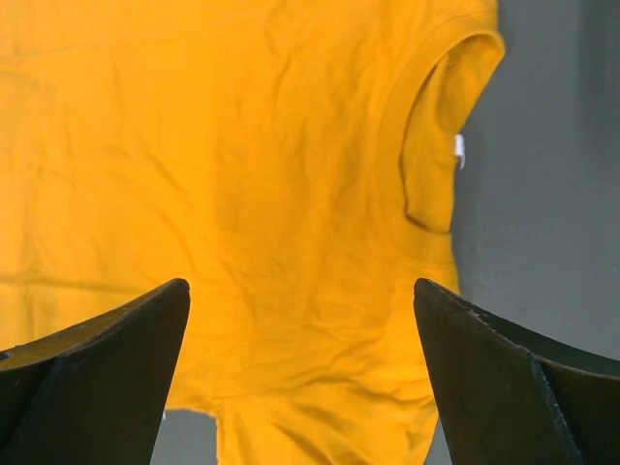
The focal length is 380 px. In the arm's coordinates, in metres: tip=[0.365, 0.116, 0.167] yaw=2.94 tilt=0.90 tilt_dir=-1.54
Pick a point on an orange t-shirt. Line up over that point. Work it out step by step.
Orange t-shirt: at (248, 149)
Going straight down, the gripper lands at: (356, 260)
Error right in the picture ≈ -0.090 m
Error up in the picture ≈ 0.090 m
Picture right, in the arm's axes = (cos(yaw), sin(yaw)) = (cos(2.94), sin(2.94)) = (-0.980, 0.200)
Picture up, in the arm's axes = (-sin(yaw), cos(yaw)) = (-0.200, -0.980)
Move = error right × picture right + error up × picture up = -0.090 × (-0.980, 0.200) + 0.090 × (-0.200, -0.980) = (0.070, -0.106) m
Goal = tip + move = (0.365, 0.116) + (0.070, -0.106) = (0.435, 0.010) m
Length of the move = √(0.070² + (-0.106)²) = 0.127 m
Lined up already (within 0.02 m)? 0.127 ≥ 0.02, so no
